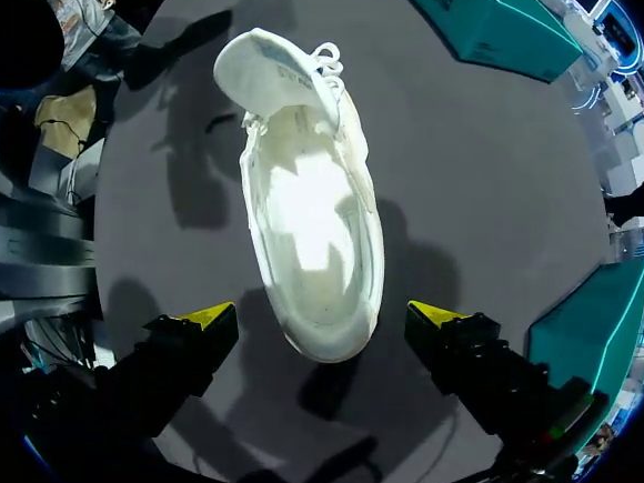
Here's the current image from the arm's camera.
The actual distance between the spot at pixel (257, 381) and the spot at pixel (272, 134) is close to 24 centimetres.
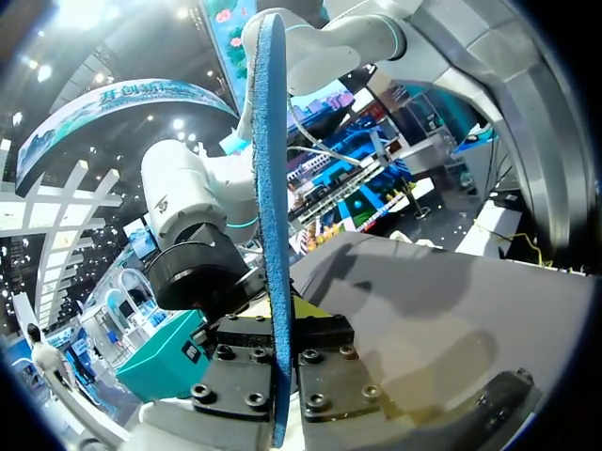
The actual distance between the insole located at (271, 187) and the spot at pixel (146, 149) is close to 584 centimetres.
